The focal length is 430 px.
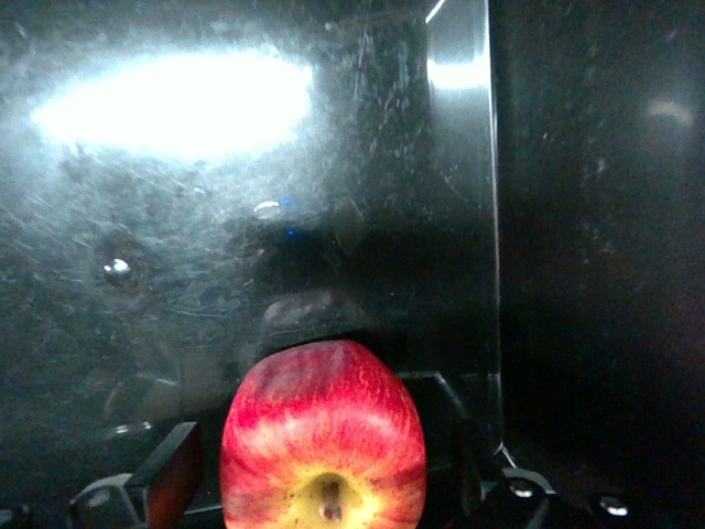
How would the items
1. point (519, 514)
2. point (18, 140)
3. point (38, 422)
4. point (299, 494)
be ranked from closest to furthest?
point (519, 514) < point (299, 494) < point (18, 140) < point (38, 422)

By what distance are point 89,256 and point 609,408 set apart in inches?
7.39

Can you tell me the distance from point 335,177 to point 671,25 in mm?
107

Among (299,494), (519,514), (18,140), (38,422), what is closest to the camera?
(519,514)

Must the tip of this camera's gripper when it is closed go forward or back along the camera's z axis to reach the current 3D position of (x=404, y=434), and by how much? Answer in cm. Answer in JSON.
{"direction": "back", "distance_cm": 4.3}

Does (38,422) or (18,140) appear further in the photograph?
(38,422)

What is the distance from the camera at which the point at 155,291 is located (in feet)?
0.542

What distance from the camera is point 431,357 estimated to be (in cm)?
18.6

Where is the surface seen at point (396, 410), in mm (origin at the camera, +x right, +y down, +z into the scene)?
(12, 41, 123)

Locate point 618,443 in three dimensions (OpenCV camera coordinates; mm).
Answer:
(81, 54, 131)

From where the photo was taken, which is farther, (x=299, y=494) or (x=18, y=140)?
(x=18, y=140)

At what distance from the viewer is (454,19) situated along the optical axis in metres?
0.158

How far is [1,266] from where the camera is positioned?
15.6 centimetres

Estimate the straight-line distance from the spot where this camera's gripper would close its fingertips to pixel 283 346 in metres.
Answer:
0.038

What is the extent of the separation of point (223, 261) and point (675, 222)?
144 millimetres

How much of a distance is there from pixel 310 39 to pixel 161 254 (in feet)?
0.318

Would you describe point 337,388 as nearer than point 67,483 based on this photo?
Yes

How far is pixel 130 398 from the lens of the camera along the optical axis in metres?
0.173

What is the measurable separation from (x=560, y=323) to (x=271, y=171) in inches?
4.64

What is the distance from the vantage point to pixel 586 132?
0.125 metres

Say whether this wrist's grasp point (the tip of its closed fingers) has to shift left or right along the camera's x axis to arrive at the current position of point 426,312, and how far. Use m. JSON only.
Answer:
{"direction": "right", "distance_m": 0.040}

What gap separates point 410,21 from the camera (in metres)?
0.156

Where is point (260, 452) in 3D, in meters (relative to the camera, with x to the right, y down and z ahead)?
(-0.026, 0.050, 0.117)

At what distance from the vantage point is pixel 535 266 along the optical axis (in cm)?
15.7

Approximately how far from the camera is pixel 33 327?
0.162m

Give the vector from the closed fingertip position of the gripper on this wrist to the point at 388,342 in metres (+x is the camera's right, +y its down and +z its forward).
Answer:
(0.024, -0.031, 0.018)

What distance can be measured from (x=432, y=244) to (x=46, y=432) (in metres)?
0.175
